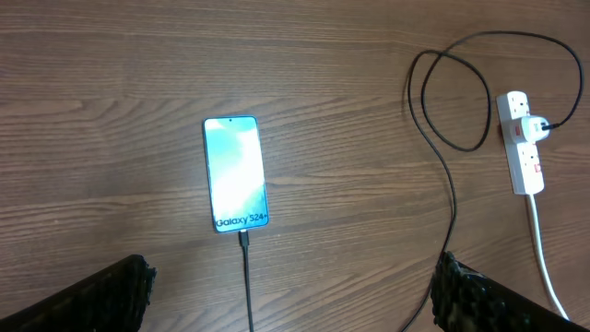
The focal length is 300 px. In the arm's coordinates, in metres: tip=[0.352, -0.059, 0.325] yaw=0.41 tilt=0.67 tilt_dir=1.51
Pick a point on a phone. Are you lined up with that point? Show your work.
Phone: at (230, 133)
Where the gripper would land if lowered vertically: (211, 220)
Offset right in the image: about 0.020 m
Offset up in the image: about 0.120 m
Image right, in the arm's axes = (cos(yaw), sin(yaw)) = (cos(0.41), sin(0.41)) = (0.917, 0.399)
Image up, in the arm's axes = (-sin(yaw), cos(yaw)) = (-0.399, 0.917)
Move = offset right * image right + offset up * image up = 0.020 * (0.917, 0.399) + 0.120 * (-0.399, 0.917) = (-0.030, 0.118) m
Target = tip + move = (0.352, -0.059) + (-0.030, 0.118) = (0.322, 0.059) m
Distance to move = sqrt((-0.030)^2 + 0.118^2) = 0.122 m
Lined up (within 0.02 m)? 0.122 >= 0.02, so no
